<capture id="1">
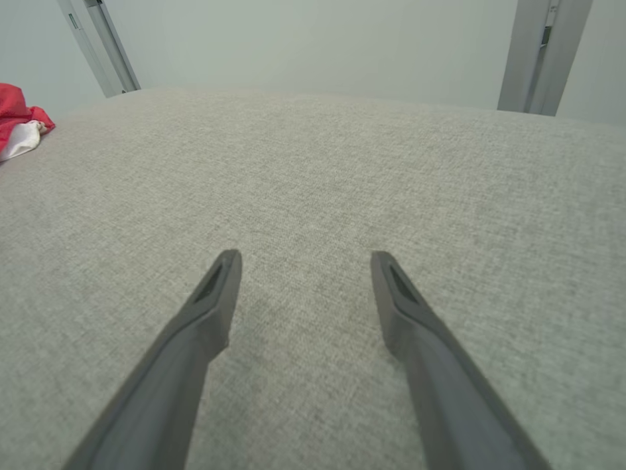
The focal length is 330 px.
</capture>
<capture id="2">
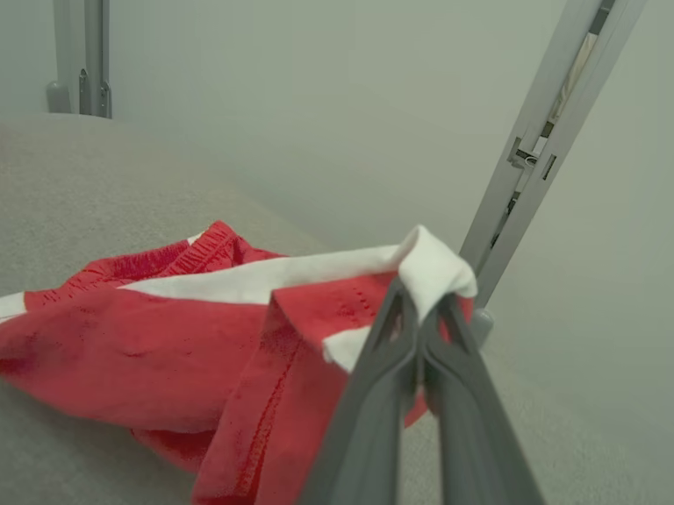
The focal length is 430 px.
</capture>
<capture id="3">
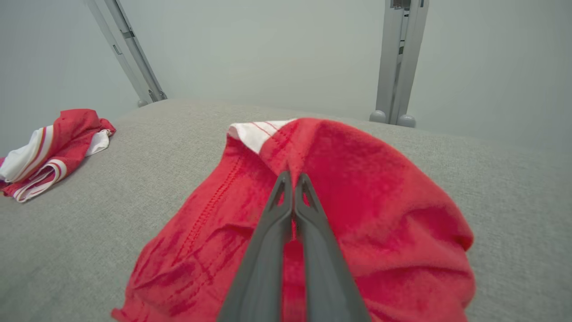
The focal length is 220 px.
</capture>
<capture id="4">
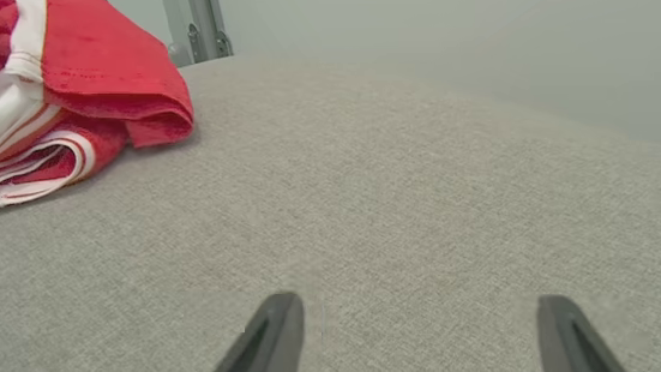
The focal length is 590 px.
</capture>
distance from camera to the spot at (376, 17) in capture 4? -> Roughly 0.891 m.
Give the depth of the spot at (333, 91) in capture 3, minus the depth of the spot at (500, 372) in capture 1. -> 0.516 m.
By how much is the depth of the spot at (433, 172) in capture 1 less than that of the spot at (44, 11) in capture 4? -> 0.236 m.
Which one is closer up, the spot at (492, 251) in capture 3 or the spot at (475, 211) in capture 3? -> The spot at (492, 251) in capture 3.
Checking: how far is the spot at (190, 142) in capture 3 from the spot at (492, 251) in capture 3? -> Roughly 0.337 m.
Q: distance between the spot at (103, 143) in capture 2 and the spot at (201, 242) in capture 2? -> Roughly 0.306 m.
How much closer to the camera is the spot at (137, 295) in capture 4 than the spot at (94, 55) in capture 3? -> 0.498 m.
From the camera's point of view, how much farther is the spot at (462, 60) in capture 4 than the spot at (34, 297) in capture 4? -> Roughly 0.512 m.
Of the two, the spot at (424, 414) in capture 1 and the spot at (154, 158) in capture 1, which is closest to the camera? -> The spot at (424, 414) in capture 1.
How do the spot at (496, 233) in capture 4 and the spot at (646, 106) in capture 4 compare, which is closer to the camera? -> The spot at (496, 233) in capture 4.
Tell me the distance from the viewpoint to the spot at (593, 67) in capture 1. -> Roughly 0.396 m.
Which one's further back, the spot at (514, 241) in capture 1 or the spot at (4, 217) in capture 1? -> The spot at (4, 217) in capture 1.
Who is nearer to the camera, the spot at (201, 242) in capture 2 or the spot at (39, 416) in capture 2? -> The spot at (39, 416) in capture 2.
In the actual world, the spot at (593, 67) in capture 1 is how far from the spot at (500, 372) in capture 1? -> Roughly 0.486 m.
